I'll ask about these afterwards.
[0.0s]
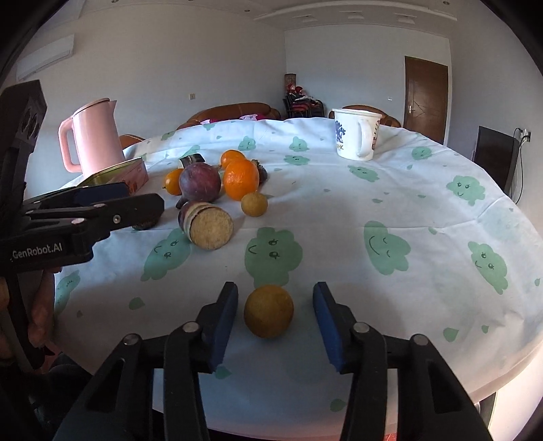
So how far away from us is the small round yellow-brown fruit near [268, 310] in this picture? approx. 0.098 metres
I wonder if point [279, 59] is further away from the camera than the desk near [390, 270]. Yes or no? yes
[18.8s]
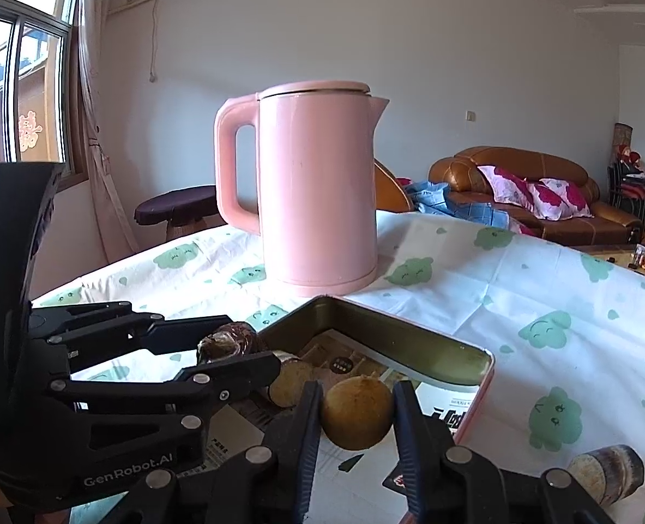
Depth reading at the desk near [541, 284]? approx. 0.311 metres
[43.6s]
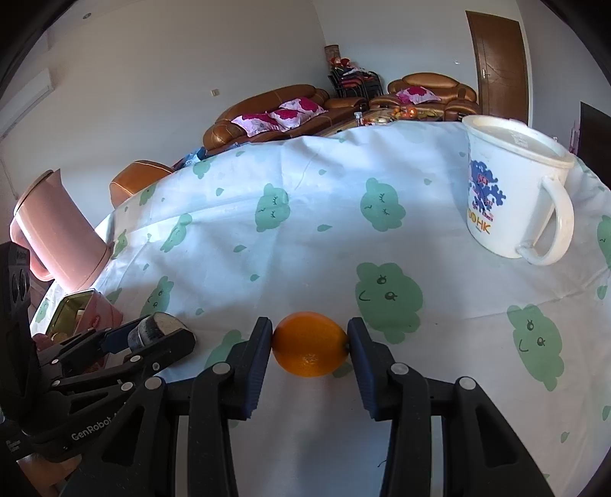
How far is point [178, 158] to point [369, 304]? approx. 2.702 metres
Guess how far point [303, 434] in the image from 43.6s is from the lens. approx. 0.101 metres
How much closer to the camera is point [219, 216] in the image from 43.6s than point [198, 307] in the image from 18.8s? 0.076 metres
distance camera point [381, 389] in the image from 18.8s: approx. 0.105 metres
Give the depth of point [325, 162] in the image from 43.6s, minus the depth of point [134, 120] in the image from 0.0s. -1.634 metres
